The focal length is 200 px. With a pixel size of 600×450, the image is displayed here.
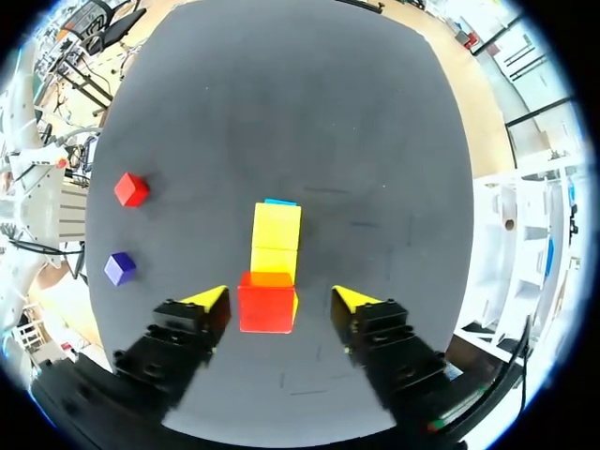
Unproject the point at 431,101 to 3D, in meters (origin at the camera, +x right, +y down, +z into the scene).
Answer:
(0.260, -0.211, 0.239)

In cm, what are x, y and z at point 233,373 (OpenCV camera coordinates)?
(-7.5, 21.7, 20.7)

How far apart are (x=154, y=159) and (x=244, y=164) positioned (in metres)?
0.125

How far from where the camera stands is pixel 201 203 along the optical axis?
21.1 centimetres

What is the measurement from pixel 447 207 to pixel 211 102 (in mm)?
375

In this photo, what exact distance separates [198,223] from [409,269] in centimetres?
27.6

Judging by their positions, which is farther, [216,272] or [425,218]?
[425,218]

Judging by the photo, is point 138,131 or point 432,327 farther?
point 432,327

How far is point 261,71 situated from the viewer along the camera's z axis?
0.720 feet

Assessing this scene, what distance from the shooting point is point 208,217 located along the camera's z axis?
21.1cm

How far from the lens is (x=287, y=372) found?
0.212 metres

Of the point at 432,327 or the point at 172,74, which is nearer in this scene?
the point at 172,74

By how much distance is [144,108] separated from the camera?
8.12 inches

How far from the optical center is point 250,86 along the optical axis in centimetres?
21.8

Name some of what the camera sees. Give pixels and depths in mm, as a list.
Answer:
- yellow cubes [277,235]: 130 mm
- red cube [264,301]: 97 mm

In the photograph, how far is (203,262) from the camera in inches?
8.25

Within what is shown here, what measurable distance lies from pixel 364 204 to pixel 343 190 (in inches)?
1.22

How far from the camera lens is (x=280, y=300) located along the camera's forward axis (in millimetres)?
97
